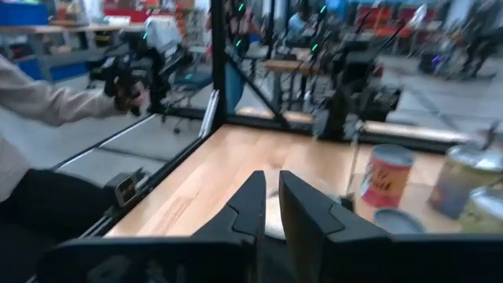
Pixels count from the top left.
lateral move to align with the can near 470,171: right by 303 millimeters
depth at the can near 470,171: 360 millimeters
